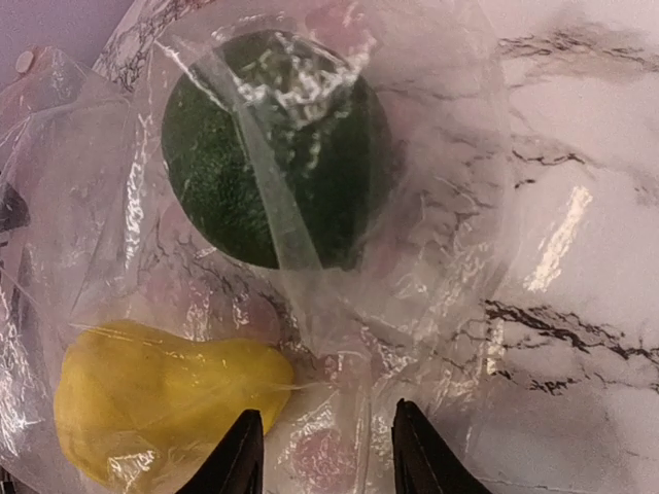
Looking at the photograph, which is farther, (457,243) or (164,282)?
(164,282)

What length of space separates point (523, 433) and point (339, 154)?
95mm

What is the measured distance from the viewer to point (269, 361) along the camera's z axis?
0.380 feet

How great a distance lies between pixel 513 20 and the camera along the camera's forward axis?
0.332 ft

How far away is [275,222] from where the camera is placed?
10.2 cm

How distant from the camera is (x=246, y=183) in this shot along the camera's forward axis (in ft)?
0.329

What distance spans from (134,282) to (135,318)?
2.3 centimetres

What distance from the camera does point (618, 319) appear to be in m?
0.069

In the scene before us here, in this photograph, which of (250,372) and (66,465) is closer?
(250,372)

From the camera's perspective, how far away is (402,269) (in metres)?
0.109

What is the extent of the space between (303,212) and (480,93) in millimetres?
73

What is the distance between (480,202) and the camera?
0.099m

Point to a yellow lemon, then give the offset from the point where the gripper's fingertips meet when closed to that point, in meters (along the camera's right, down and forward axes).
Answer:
(153, 396), offset (-0.055, -0.003, 0.005)

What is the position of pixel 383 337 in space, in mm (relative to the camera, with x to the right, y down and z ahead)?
(19, 29, 107)

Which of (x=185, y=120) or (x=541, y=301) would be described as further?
(x=185, y=120)

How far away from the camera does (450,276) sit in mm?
99

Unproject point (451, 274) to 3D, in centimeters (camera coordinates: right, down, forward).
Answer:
(3.8, 0.9, 9.9)

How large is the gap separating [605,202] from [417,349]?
2.78 inches
